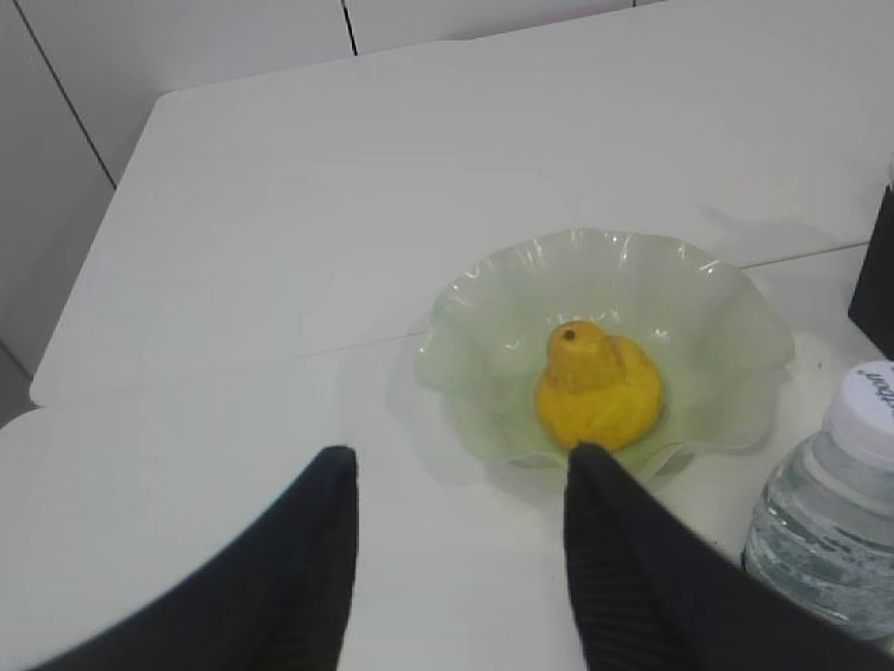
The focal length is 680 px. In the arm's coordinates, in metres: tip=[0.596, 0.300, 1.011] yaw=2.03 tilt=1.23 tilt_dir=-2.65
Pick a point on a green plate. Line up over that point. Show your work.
Green plate: pixel (482, 301)
Where the gripper would land: below the image
Gap right in the image ≈ -0.001 m
Gap up in the image ≈ 0.301 m
Image right, in the arm's axes = (cos(yaw), sin(yaw)) = (cos(2.03), sin(2.03)) = (-0.443, 0.896)
Image up, in the arm's axes = (-sin(yaw), cos(yaw)) = (-0.896, -0.443)
Move = gap right × image right + gap up × image up = -0.001 × (-0.443, 0.896) + 0.301 × (-0.896, -0.443) = (-0.269, -0.134) m
New position = tip + move = (0.596, 0.300) + (-0.269, -0.134) = (0.327, 0.166) m
Distance to move = √((-0.269)² + (-0.134)²) = 0.301 m
Already lined up (within 0.02 m)? 0.301 ≥ 0.02, so no
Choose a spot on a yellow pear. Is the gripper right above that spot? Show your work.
Yellow pear: pixel (598, 394)
Where the gripper would land: below the image
Gap right in the image ≈ 0.060 m
Gap up in the image ≈ 0.190 m
Image right, in the arm's axes = (cos(yaw), sin(yaw)) = (cos(2.03), sin(2.03)) = (-0.443, 0.896)
Image up, in the arm's axes = (-sin(yaw), cos(yaw)) = (-0.896, -0.443)
Move = gap right × image right + gap up × image up = 0.060 × (-0.443, 0.896) + 0.190 × (-0.896, -0.443) = (-0.197, -0.030) m
New position = tip + move = (0.596, 0.300) + (-0.197, -0.030) = (0.399, 0.270) m
Distance to move = √((-0.197)² + (-0.030)²) = 0.199 m
Lined up (within 0.02 m)? 0.199 ≥ 0.02, so no
